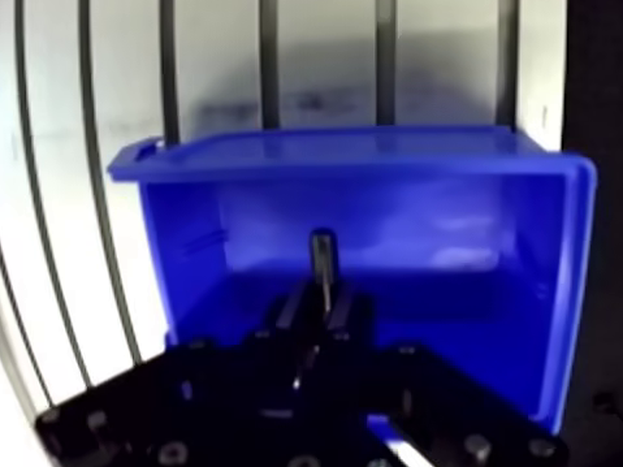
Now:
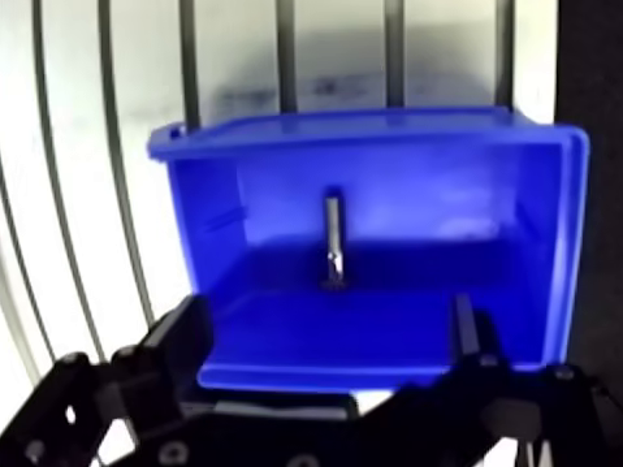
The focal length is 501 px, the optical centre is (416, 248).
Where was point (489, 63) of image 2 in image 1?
[491, 76]
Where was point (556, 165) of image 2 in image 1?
[559, 197]
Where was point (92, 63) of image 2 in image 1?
[72, 73]
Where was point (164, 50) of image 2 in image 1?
[143, 60]
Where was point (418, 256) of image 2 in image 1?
[410, 288]
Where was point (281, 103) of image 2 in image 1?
[263, 117]
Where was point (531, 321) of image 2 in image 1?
[529, 365]
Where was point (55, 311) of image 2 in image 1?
[38, 327]
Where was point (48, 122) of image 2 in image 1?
[30, 134]
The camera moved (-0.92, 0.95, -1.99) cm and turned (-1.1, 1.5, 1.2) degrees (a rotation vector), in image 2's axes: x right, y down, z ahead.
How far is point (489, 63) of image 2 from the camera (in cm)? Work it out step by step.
In image 1: (491, 76)
Lens distortion: too large to triangulate
Depth ~ 21.4 cm
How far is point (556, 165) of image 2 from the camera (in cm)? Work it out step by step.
In image 1: (559, 197)
Lens distortion: small
With the camera's turn undone = (559, 197) rotated by (1.1, -1.5, -1.2) degrees = (544, 185)
Disparity in y = 185 - 165 = 20 px
Pixels from centre = 185 - 248 = -63 px
Depth = (focal length * move down - pixels from centre * move ahead) / disparity = (501 * 0.95 - (-63) * (-1.99)) / 20 = (475.95 - 125.37) / 20 = 350.58 / 20 = 17.5 cm
